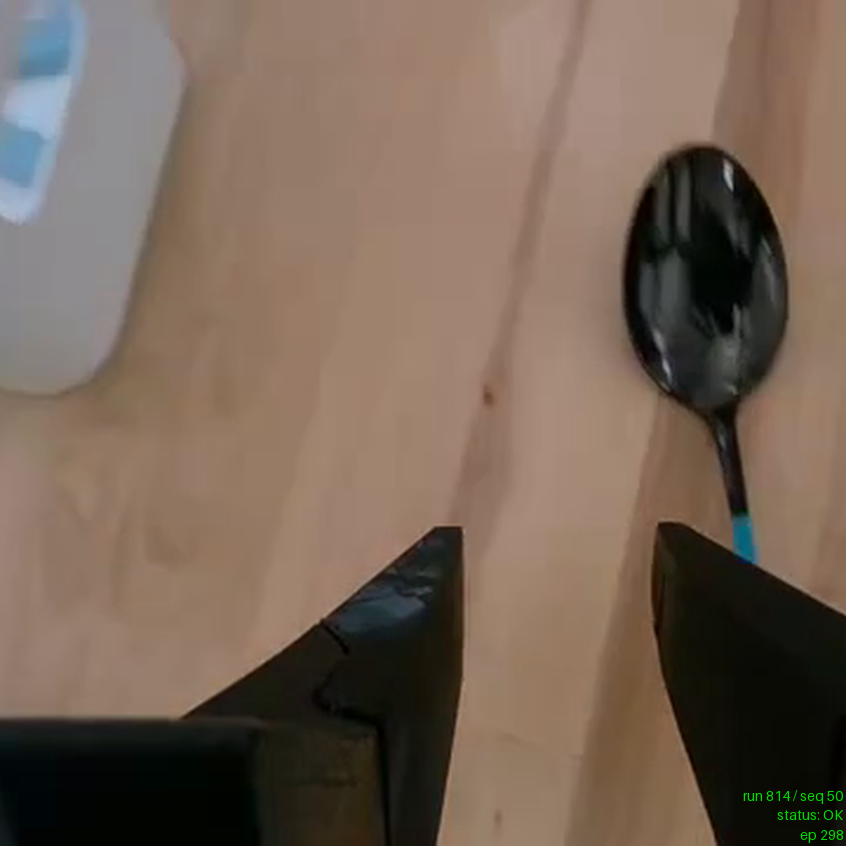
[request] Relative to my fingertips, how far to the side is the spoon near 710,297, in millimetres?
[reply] right by 48mm
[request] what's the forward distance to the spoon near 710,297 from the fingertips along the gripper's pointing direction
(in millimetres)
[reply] ~92mm
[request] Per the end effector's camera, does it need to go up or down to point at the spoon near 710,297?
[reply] up
